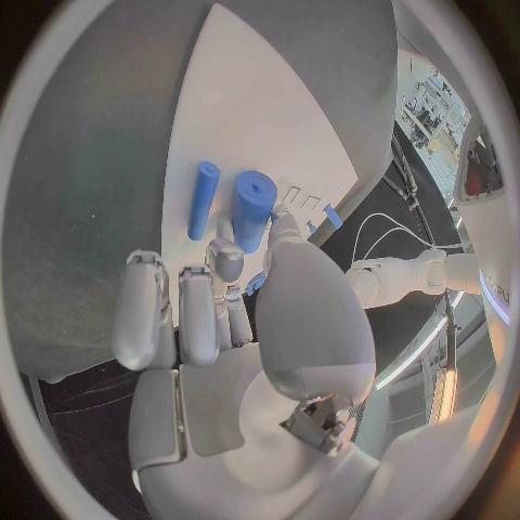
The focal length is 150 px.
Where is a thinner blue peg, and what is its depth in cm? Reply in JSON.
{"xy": [204, 199], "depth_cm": 8.6}
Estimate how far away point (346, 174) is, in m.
0.224
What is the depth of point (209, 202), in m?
0.090
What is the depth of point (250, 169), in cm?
10.9
